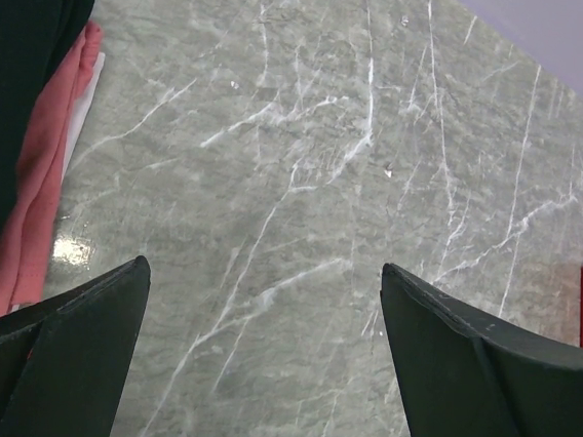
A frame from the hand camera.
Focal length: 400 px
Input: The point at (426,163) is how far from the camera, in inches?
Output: ~17.5in
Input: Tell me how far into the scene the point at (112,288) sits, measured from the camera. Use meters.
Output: ~0.115m
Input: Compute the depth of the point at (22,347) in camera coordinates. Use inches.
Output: ~3.0in
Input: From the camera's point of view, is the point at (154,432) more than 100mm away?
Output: Yes
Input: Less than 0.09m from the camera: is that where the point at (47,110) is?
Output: No
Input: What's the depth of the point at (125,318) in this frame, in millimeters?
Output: ~126mm
